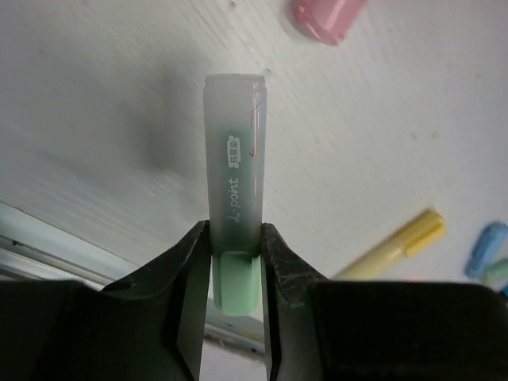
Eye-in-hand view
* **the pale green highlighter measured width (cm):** 2.2
